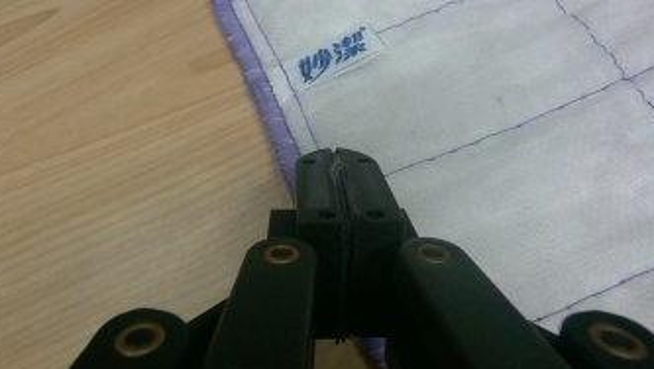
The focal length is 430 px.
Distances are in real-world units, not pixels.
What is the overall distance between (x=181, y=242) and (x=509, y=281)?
83 millimetres

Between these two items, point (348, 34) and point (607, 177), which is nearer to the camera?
point (607, 177)

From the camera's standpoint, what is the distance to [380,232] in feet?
0.254

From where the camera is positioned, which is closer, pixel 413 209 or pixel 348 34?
pixel 413 209

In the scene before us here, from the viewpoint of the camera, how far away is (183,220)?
0.377 feet

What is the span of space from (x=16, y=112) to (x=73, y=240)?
5.3cm

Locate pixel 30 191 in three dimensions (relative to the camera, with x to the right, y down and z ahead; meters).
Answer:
(-0.088, 0.002, 0.119)

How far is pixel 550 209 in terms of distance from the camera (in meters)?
0.113

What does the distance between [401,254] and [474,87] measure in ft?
0.244

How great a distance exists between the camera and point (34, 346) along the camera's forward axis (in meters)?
0.103

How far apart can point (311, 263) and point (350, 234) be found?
0.012 metres

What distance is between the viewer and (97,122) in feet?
0.420

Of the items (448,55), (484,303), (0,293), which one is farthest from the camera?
(448,55)

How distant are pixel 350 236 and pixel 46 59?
0.130m

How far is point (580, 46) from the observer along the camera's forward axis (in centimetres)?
13.3

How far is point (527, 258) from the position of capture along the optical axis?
0.109 meters

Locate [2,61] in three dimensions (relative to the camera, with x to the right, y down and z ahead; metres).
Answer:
(-0.114, -0.043, 0.140)

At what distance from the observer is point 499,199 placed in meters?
0.115

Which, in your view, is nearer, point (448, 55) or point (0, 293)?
point (0, 293)

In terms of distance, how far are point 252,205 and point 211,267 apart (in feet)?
0.065

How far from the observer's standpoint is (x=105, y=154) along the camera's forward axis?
0.405 feet

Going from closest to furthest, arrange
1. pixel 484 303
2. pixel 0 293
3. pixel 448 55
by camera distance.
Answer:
pixel 484 303 → pixel 0 293 → pixel 448 55

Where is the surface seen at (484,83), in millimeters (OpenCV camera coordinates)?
(46, -30, 129)
